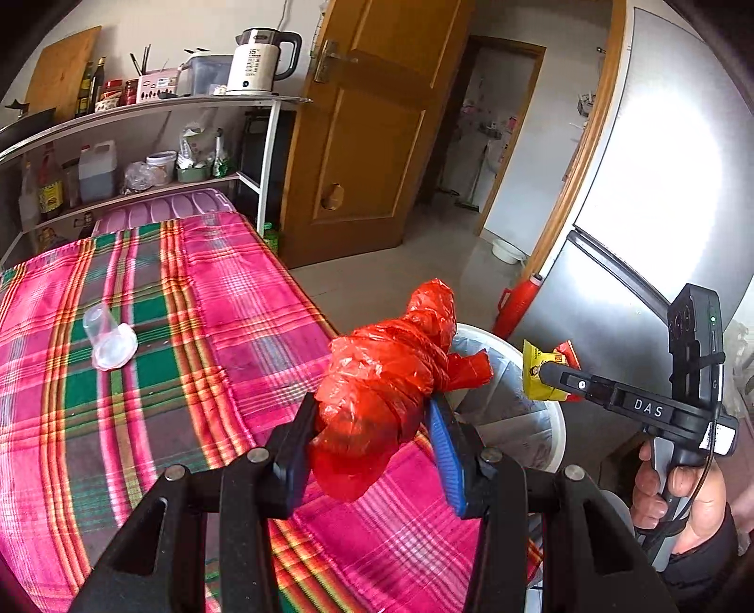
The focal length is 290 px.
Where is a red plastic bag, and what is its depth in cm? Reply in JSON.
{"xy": [383, 371], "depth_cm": 10.8}
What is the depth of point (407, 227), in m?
2.031
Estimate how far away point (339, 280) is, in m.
1.270
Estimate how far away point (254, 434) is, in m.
0.164
